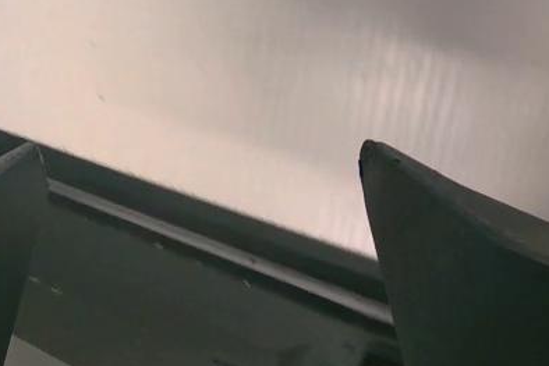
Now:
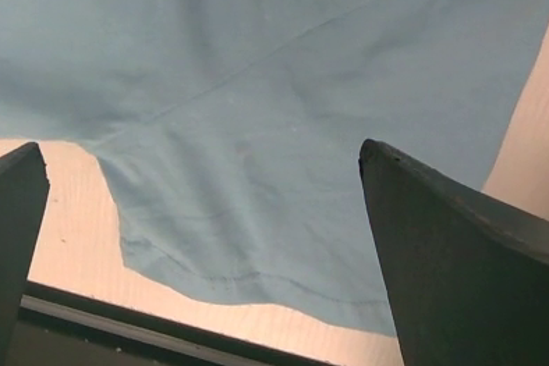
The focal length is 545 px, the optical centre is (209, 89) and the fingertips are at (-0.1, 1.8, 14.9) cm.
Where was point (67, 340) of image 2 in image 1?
[106, 234]
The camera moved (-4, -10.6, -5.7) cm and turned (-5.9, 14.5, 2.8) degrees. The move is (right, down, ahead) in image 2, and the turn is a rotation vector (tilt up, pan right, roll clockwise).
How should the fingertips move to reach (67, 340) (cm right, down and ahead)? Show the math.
Match in image 1: (106, 234)
Lens distortion: small
With the camera's turn undone = (106, 234) rotated by (5.9, -14.5, -2.8) degrees = (-37, 193)
Shift in y = 193 - 340 = -147 px
Pixels from centre = 193 - 89 = 104 px
Depth = (focal length * move down - pixels from centre * move ahead) / shift = (545 * (-10.6) - 104 * (-5.7)) / (-147) = (-5777 - (-592.8)) / (-147) = -5184.2 / (-147) = 35.3 cm
Right of the camera ~ -9.3 cm
Down from the camera ~ 16.4 cm
Offset = (right, down, depth) - fingertips = (-9.3, 16.4, 35.3) - (-0.1, 1.8, 14.9) = (-9.2, 14.6, 20.4) cm
Is that point where the fingertips would close? no
